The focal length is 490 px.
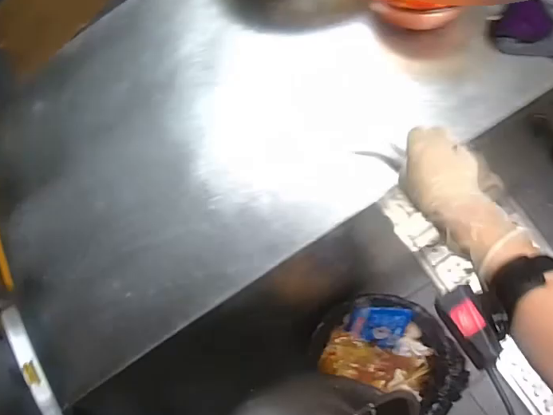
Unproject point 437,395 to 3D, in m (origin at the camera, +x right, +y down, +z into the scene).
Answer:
(0.314, 0.395, 0.927)

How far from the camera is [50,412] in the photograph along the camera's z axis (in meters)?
1.056

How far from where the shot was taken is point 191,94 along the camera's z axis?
25.74 inches

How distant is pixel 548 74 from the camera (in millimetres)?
537

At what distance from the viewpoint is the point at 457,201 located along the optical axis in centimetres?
41.3

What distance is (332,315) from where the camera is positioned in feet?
3.482

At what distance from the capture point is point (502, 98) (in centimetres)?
55.0

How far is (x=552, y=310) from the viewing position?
0.302 m

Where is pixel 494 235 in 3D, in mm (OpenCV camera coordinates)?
(178, 24, 375)

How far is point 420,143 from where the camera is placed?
477mm

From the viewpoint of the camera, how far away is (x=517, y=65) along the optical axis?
21.59 inches

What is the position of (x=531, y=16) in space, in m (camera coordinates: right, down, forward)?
(0.320, -0.254, 0.542)
